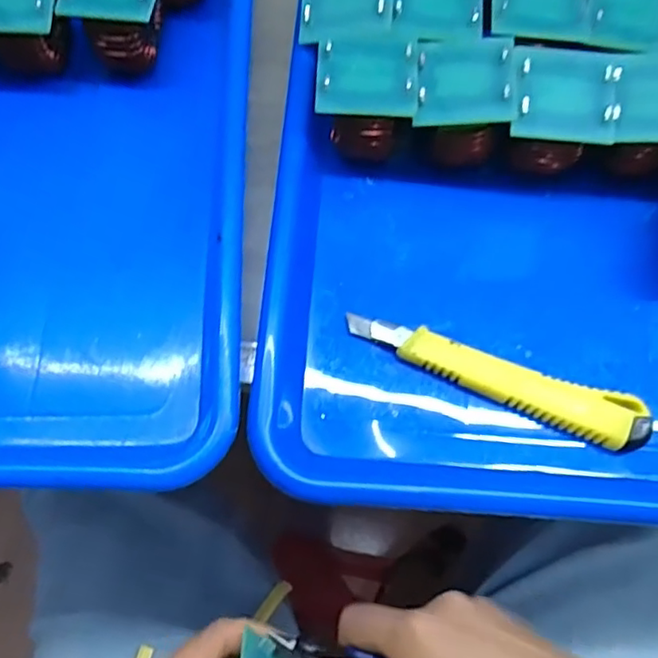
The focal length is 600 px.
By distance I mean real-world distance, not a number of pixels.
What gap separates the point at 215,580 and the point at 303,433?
0.270 meters

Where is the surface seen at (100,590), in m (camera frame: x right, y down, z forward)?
(-0.179, 0.205, 0.467)

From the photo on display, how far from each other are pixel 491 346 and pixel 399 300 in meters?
0.048

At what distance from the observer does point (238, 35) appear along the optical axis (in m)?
0.310

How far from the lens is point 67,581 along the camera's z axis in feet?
1.552

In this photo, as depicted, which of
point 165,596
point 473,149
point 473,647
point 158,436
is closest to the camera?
point 473,647

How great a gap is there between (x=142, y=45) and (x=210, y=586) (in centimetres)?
38.4

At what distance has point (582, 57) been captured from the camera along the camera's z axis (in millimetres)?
279

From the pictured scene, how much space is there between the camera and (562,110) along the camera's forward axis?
0.274m

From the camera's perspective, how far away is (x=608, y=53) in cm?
28.1

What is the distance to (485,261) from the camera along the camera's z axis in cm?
29.6

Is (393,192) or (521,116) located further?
(393,192)

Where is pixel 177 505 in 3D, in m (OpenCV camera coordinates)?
(-0.128, 0.149, 0.503)

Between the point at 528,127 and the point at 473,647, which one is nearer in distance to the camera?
the point at 473,647

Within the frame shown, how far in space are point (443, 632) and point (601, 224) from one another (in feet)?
0.687

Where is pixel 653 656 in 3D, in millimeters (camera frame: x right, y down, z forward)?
(189, 191, 348)

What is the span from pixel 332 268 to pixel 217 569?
11.87 inches

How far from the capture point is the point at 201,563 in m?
0.478

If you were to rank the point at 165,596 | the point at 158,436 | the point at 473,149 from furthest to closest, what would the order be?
the point at 165,596, the point at 473,149, the point at 158,436

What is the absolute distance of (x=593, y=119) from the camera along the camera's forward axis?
0.897 feet

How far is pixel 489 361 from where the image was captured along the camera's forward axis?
0.267 meters

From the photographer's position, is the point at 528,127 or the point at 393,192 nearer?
the point at 528,127

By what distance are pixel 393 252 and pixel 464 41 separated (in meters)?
0.105
